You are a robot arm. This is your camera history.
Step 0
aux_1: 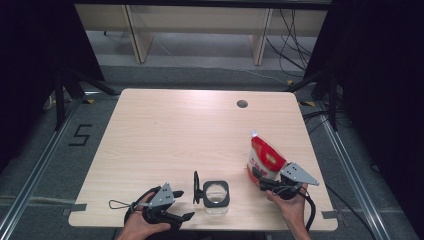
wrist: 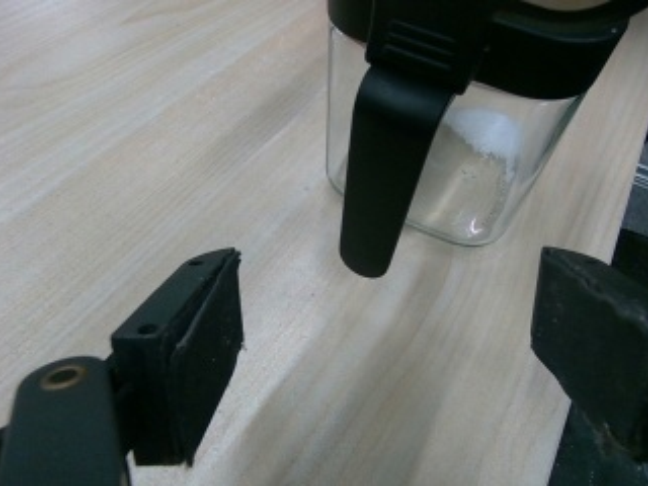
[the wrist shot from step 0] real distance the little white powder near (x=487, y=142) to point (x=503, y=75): 0.9 inches
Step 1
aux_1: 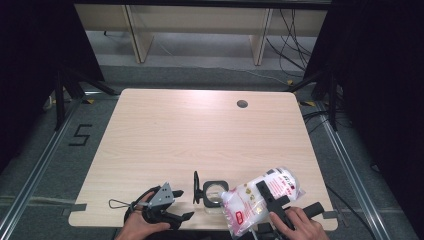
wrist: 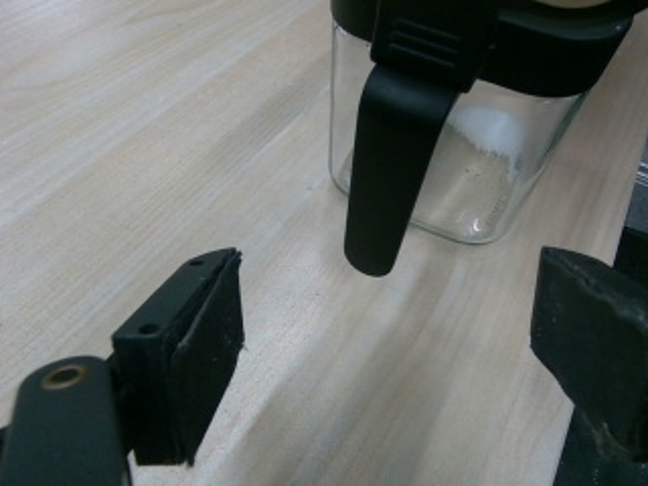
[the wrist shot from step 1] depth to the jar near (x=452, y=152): 5.1 inches
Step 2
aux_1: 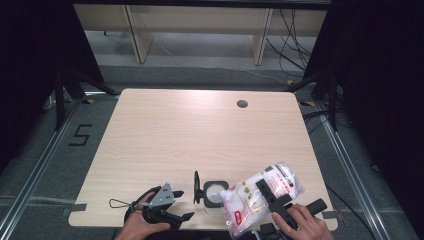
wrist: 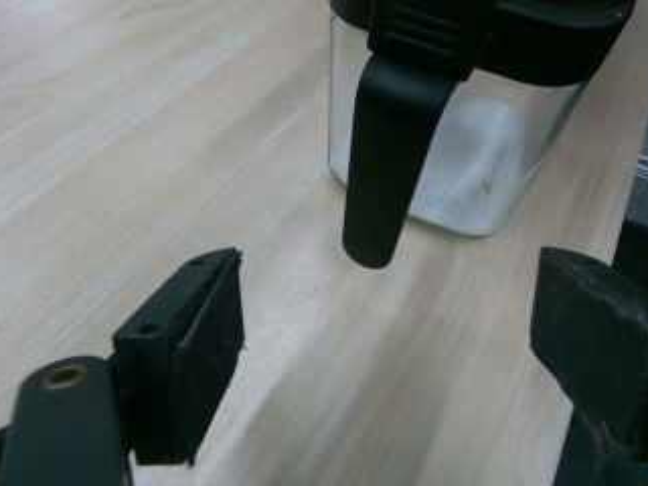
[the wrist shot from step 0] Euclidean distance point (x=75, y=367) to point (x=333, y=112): 4.2 inches
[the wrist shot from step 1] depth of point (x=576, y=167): 7.2 inches
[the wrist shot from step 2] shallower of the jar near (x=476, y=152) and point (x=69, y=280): the jar near (x=476, y=152)
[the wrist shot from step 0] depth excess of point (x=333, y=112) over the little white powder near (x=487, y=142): 1.0 inches
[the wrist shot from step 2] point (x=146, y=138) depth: 7.3 inches
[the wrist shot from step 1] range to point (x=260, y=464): 4.6 inches
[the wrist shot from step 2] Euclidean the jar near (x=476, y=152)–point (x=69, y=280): 5.3 inches
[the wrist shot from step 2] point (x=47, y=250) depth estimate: 6.1 inches
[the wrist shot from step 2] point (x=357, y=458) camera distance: 4.6 inches
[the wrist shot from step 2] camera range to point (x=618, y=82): 8.4 inches
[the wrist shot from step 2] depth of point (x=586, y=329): 2.9 inches
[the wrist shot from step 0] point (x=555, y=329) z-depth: 3.4 inches
